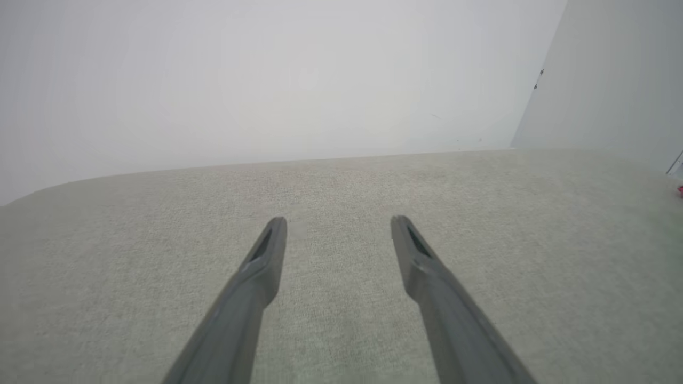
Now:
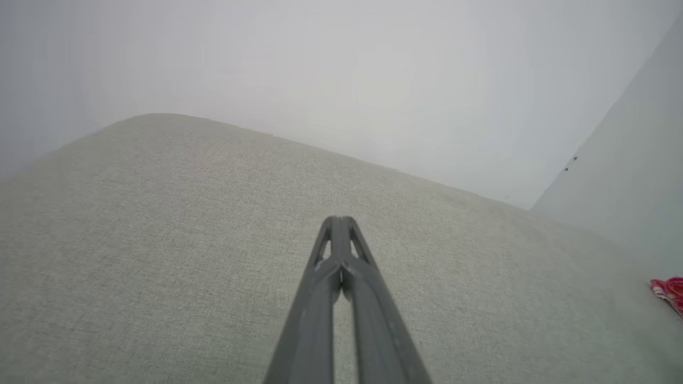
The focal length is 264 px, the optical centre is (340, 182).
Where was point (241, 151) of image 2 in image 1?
[126, 216]
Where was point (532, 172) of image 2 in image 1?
[503, 102]
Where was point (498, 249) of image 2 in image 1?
[505, 229]
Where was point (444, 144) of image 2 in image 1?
[399, 105]
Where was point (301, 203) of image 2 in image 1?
[212, 277]
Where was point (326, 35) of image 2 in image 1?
[205, 19]
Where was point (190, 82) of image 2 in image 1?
[63, 137]
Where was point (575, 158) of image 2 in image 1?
[543, 72]
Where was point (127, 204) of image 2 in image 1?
out of view
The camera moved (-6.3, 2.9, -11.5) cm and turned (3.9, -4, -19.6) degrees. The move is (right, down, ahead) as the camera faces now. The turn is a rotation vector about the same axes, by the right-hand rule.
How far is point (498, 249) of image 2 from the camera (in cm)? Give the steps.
Match in image 1: (505, 229)
Lens distortion: small
Corrected for the turn = (505, 229) rotated by (-3.9, 4, 19.6) degrees = (505, 310)
Shift in y = 310 - 249 = 61 px
Pixels from centre = 310 - 182 = 128 px
Depth = (focal length * move down - pixels from centre * move ahead) / shift = (264 * 2.9 - 128 * (-11.5)) / 61 = (765.6 - (-1472)) / 61 = 2237.6 / 61 = 36.7 cm
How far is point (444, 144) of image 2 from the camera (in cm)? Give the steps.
Match in image 1: (399, 105)
Lens distortion: small
Corrected for the turn = (399, 105) rotated by (-3.9, 4, 19.6) degrees = (437, 150)
Shift in x = 437 - 444 = -7 px, too small to triangulate
Estimated depth: about 70.3 cm
